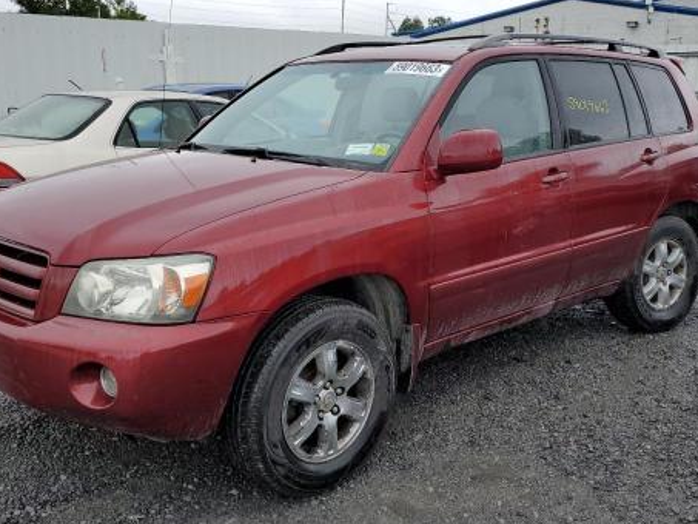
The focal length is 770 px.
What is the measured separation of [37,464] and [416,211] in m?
1.93

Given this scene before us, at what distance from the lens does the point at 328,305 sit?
9.72 feet

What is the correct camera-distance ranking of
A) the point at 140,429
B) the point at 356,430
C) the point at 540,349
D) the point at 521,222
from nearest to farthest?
the point at 140,429, the point at 356,430, the point at 521,222, the point at 540,349

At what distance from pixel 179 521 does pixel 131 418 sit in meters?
0.55

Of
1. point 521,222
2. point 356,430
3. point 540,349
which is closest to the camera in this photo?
point 356,430

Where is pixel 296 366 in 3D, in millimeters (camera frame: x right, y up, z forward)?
(-194, -386, 2843)

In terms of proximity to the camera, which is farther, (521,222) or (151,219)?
(521,222)

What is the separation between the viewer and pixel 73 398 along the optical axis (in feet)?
8.45

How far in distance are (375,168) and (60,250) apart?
4.29 feet

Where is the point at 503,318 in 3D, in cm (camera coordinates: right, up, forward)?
(78, -29, 387)

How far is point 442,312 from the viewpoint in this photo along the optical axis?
11.4 feet

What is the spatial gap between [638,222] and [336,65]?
2.02m

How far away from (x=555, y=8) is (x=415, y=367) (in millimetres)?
28617

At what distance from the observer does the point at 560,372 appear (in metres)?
4.37

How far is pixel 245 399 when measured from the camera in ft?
9.02

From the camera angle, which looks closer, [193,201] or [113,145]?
[193,201]

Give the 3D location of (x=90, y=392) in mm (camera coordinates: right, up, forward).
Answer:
(-870, -438, 2588)

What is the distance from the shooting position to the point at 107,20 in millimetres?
13713

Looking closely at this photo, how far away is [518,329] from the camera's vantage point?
5091 millimetres

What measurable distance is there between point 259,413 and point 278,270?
0.52m

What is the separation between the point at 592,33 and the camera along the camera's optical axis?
2823 cm

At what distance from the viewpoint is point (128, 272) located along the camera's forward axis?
8.58 ft

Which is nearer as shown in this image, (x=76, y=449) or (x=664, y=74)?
(x=76, y=449)
